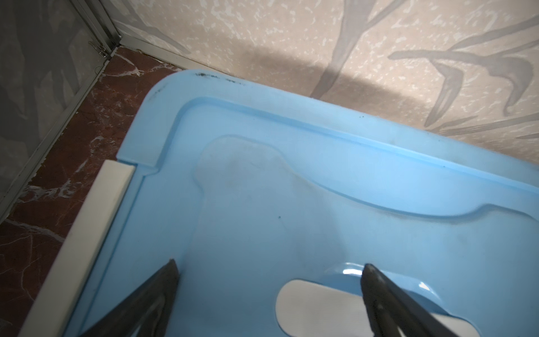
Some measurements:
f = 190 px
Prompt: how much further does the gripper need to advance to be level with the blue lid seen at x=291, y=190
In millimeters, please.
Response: 40 mm

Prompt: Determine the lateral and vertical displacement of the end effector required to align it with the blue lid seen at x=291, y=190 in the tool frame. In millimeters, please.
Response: Right 16 mm, then up 22 mm

